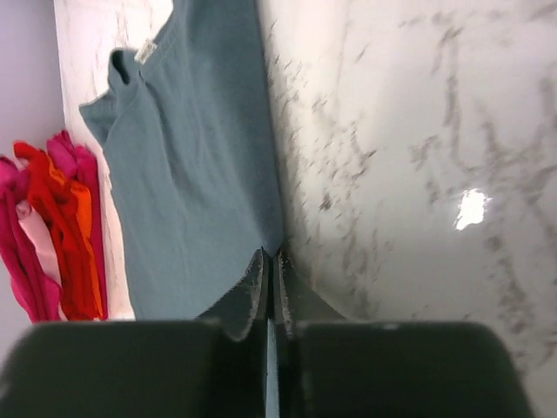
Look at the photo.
To be in line with the cloth at (180, 121), the fingertips should slide 5.4 centimetres left.
In the pointing direction, the distance still to close between the jaws and the cloth at (180, 121) is 8.8 centimetres.
